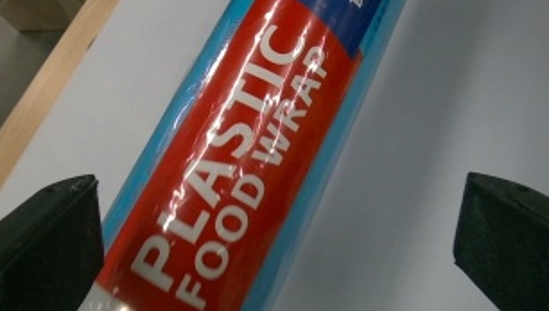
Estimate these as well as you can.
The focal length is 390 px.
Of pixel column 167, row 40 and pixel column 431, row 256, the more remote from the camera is pixel column 167, row 40.
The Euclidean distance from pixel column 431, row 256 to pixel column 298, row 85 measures 4.9 inches.
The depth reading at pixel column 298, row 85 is 5.1 inches.
